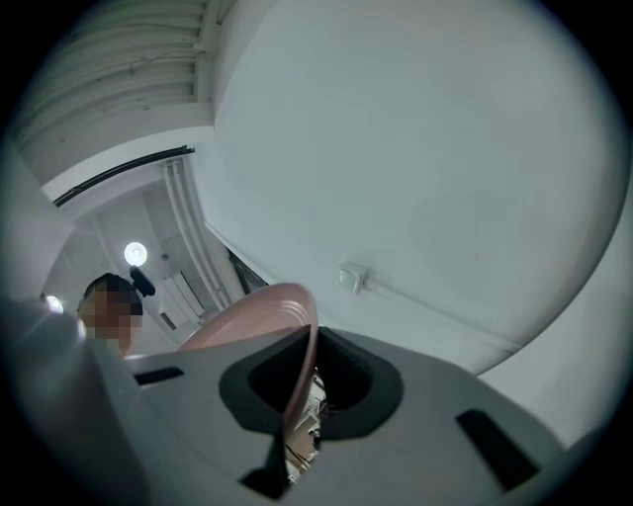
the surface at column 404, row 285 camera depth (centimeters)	37.2
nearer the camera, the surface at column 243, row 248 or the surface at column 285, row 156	surface at column 285, row 156
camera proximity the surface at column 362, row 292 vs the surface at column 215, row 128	surface at column 362, row 292
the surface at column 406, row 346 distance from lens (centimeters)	42.7
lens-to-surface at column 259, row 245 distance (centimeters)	93.7
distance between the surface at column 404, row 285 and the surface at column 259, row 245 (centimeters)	84.5
